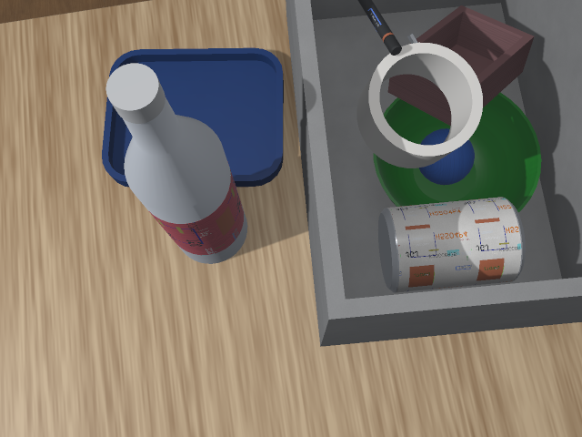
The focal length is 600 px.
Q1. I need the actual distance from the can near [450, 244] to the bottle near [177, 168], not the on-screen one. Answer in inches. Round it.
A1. 9 in

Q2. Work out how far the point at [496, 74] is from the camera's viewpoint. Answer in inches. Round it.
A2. 22 in

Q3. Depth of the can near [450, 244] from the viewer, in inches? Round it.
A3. 19 in

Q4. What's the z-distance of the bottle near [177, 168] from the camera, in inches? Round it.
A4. 16 in

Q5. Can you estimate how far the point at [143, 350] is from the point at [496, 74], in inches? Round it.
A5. 17 in

